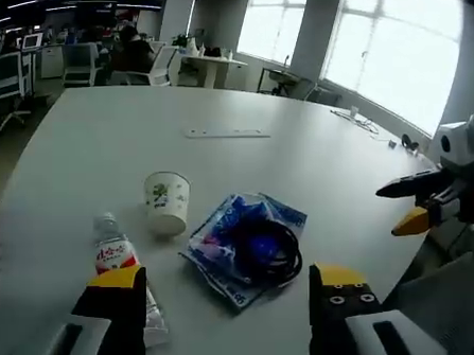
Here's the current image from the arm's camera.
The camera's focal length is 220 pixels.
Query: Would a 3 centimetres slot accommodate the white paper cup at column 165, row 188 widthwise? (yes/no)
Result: no
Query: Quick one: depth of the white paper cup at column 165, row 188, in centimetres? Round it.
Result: 30
